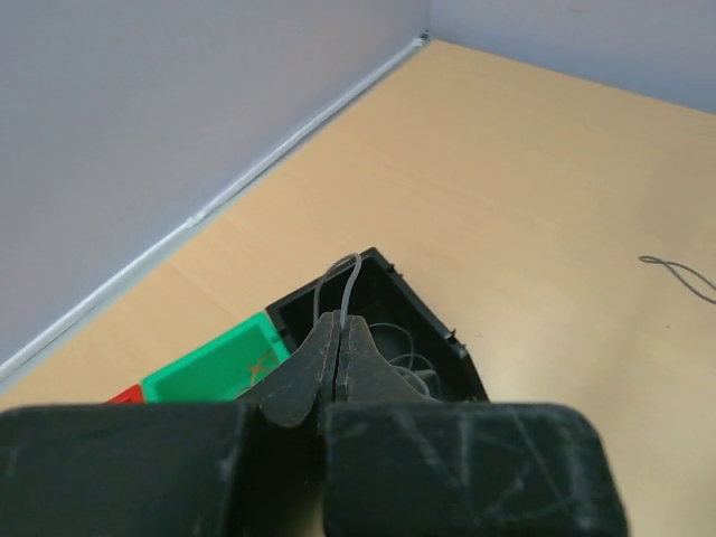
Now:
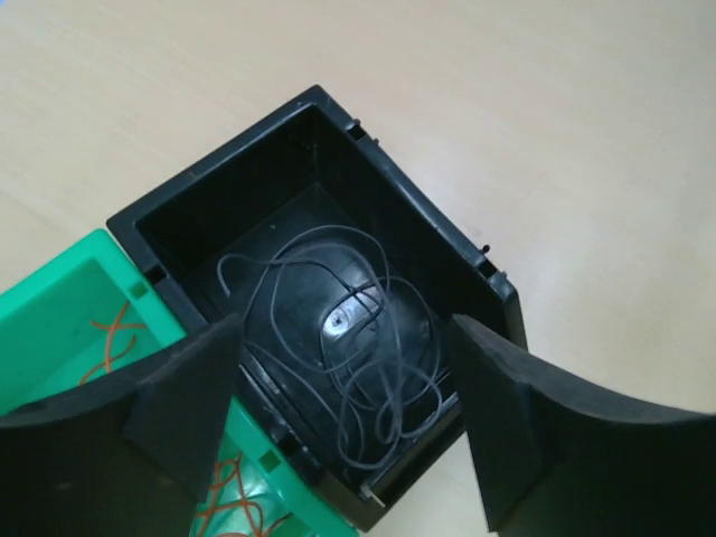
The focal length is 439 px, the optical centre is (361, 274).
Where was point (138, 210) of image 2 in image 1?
[280, 303]
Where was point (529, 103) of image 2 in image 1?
[520, 257]
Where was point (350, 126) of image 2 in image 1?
[387, 267]
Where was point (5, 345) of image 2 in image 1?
[210, 364]
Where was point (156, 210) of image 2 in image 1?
[288, 304]
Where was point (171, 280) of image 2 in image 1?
[290, 336]
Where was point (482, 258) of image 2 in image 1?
[450, 335]
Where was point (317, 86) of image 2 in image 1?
[373, 248]
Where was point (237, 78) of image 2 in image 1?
[340, 244]
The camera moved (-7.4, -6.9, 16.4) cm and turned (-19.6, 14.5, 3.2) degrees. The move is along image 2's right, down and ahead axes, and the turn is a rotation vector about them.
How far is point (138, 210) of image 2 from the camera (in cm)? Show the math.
In image 1: (280, 303)
Lens distortion: small
Corrected for the turn = (280, 303) rotated by (19.6, -14.5, -3.2) degrees = (148, 153)
Parallax in y = 153 - 210 = -57 px
Pixels from centre = 153 - 274 = -121 px
Depth = (focal length * move down - pixels from centre * move ahead) / parallax = (439 * (-6.9) - (-121) * 16.4) / (-57) = (-3029.1 - (-1984.4)) / (-57) = -1044.7 / (-57) = 18.3 cm
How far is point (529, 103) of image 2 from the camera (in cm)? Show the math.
In image 1: (520, 257)
Lens distortion: small
Corrected for the turn = (520, 257) rotated by (19.6, -14.5, -3.2) degrees = (403, 97)
Parallax in x = 403 - 529 = -126 px
Pixels from centre = 403 - 361 = 42 px
Depth = (focal length * move right - pixels from centre * move ahead) / parallax = (439 * (-7.4) - 42 * 16.4) / (-126) = (-3248.6 - 688.8) / (-126) = -3937.4 / (-126) = 31.2 cm
